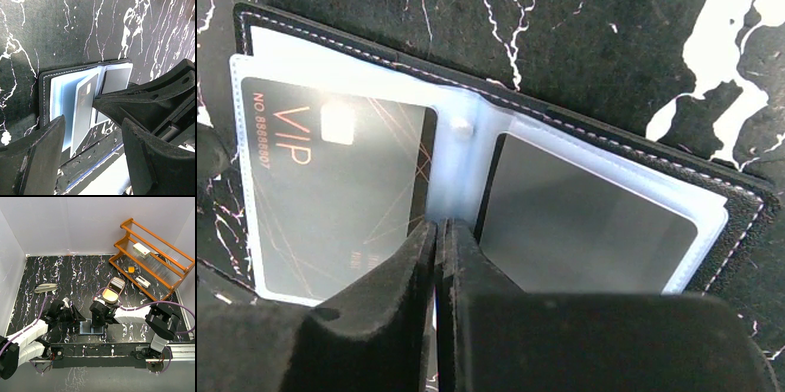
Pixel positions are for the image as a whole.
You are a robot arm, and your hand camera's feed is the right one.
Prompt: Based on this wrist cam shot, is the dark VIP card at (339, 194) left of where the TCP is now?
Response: Yes

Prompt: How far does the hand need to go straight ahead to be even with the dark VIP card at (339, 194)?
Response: 0.008 m

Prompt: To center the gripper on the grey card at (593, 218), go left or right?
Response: Right

